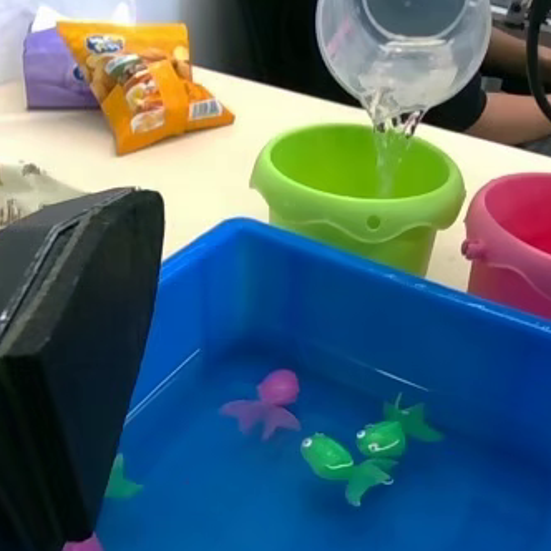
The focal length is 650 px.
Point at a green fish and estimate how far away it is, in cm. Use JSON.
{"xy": [332, 462], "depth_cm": 26.4}
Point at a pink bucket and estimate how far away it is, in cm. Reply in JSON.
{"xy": [541, 261], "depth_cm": 29.1}
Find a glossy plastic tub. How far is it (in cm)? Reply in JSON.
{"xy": [498, 510], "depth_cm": 26.0}
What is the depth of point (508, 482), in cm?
27.2
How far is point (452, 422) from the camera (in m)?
0.289
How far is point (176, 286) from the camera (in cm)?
27.8
